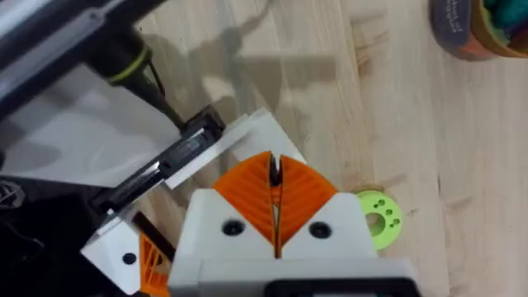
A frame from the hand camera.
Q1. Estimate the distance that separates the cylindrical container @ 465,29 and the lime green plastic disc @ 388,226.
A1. 260 millimetres

